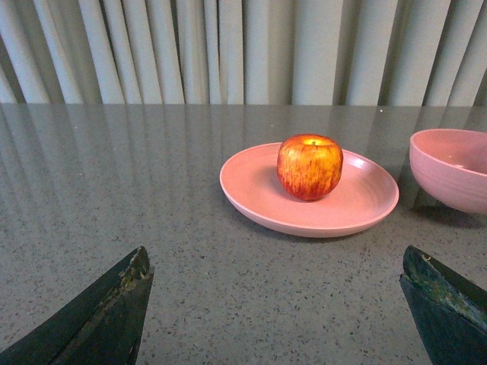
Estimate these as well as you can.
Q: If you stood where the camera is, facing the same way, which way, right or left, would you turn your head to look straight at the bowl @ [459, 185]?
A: Right.
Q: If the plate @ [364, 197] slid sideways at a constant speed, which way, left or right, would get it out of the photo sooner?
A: Right.
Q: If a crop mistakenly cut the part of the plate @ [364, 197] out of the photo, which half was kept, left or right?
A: Left.
